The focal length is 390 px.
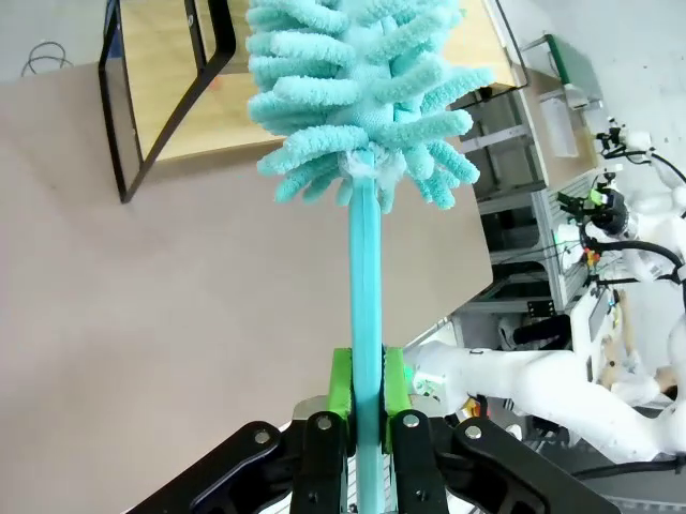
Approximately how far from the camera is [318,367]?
620 mm

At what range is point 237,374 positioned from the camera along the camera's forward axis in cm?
53.2

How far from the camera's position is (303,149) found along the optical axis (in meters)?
0.097

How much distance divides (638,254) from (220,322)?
2.817 feet

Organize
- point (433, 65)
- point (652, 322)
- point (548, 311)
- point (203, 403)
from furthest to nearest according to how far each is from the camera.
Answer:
point (652, 322), point (548, 311), point (203, 403), point (433, 65)

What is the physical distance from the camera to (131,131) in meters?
0.452

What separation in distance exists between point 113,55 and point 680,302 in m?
3.889

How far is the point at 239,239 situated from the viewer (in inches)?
21.68

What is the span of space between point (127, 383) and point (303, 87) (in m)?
0.476

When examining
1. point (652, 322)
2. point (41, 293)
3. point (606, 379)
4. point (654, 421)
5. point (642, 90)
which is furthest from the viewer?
point (652, 322)

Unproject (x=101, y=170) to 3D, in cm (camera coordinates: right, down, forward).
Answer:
(-31.4, -12.0, 42.6)

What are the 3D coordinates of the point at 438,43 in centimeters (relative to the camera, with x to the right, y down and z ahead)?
(2.8, -6.5, 10.0)

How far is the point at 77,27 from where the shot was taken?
1.046 meters

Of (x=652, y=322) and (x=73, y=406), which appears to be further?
(x=652, y=322)

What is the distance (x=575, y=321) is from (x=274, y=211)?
175.9 centimetres

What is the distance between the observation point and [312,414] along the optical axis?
0.362 ft

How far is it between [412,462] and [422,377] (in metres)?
0.900

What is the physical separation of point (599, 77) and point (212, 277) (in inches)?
132.53

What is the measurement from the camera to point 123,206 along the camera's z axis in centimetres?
44.6

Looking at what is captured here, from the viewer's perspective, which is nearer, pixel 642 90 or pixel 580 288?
pixel 580 288

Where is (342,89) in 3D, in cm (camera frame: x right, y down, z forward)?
(0.0, -4.8, 9.9)

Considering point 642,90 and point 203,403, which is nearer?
point 203,403

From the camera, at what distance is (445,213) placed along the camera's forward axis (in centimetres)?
86.3
